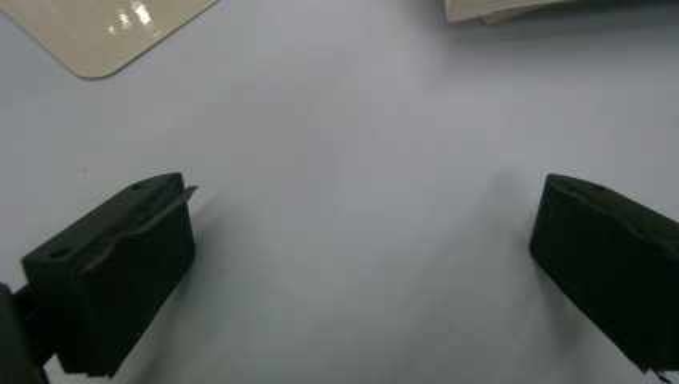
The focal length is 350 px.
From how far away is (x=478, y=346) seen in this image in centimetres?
8.6

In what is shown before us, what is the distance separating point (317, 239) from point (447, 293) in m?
0.037

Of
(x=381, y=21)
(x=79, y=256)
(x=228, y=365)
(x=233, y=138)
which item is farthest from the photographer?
(x=381, y=21)

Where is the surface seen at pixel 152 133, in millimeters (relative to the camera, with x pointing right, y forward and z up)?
(-59, 109, 18)

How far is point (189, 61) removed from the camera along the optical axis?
0.120 meters

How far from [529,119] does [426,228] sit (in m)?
0.053

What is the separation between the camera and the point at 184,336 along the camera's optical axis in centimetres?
8.6

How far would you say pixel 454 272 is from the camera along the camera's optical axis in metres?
0.093

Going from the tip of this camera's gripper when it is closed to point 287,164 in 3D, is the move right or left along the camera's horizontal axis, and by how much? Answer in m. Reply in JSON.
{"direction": "left", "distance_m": 0.025}

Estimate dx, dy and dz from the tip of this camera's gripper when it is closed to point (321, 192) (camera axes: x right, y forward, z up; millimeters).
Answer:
(-15, -10, 2)

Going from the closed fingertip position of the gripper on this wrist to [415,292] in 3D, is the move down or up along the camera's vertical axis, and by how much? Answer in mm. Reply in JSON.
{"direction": "down", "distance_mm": 25}

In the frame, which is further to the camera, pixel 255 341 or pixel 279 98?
pixel 279 98

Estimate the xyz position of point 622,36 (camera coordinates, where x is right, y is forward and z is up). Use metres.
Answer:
(0.105, 0.128, 0.058)

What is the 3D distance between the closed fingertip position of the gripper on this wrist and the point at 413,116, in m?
0.030

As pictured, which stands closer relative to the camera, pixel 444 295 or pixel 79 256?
pixel 79 256

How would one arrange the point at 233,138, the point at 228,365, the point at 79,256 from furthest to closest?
the point at 233,138
the point at 228,365
the point at 79,256

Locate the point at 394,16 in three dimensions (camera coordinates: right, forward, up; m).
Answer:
(0.021, 0.130, 0.066)

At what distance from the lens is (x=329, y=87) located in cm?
11.7

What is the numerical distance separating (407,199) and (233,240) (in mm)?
51

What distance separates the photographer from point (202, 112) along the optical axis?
4.41 inches

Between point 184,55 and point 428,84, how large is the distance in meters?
0.085

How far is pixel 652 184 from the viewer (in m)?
0.105

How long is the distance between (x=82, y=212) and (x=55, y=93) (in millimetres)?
47

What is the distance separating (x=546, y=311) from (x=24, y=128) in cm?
16.3

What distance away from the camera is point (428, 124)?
0.112 meters

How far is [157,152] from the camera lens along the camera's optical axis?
106mm

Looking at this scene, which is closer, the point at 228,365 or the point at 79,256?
the point at 79,256
